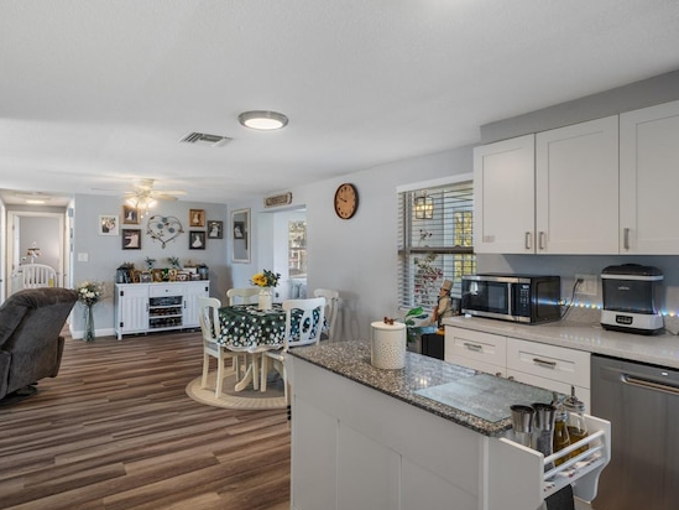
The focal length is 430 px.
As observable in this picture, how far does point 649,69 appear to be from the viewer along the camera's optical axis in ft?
7.17

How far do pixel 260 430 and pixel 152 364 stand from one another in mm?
2480

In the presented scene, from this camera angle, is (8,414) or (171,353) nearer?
(8,414)

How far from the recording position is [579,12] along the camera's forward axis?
5.41 ft

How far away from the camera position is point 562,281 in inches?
115

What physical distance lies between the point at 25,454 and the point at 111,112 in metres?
2.37

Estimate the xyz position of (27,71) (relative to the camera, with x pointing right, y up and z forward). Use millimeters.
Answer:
(-1542, 909, 2124)

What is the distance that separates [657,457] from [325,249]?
3793mm

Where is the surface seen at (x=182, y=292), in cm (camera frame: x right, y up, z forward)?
(-261, -63, 718)

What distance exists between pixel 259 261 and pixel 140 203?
217cm

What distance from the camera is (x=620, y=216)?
2403 mm

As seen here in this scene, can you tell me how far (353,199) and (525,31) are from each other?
3.07 m

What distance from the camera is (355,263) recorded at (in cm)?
482

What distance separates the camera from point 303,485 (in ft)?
6.44

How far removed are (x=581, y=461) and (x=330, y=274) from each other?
408cm

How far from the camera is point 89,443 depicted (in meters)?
3.10

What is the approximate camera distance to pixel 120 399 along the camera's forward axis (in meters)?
4.02

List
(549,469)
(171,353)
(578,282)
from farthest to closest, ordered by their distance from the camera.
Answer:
(171,353), (578,282), (549,469)

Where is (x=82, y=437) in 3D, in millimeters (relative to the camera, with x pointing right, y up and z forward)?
(-1906, -1351, 3193)

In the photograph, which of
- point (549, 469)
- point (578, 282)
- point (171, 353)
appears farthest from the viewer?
point (171, 353)

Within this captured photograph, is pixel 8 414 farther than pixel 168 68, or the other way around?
pixel 8 414

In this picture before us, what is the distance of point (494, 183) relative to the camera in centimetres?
303

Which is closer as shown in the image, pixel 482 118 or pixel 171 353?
pixel 482 118
